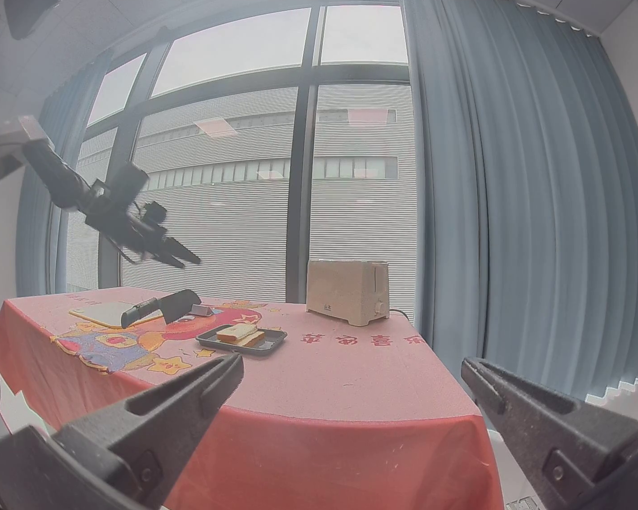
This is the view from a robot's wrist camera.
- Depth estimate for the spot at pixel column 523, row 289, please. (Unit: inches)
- 31.2 inches
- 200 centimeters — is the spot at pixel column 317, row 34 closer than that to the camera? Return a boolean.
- true
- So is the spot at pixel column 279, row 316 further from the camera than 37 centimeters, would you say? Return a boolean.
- true
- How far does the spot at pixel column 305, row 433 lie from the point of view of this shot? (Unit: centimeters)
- 21.4 centimeters
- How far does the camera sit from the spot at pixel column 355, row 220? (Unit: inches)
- 44.4 inches
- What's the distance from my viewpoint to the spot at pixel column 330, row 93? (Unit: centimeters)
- 114.9 centimeters
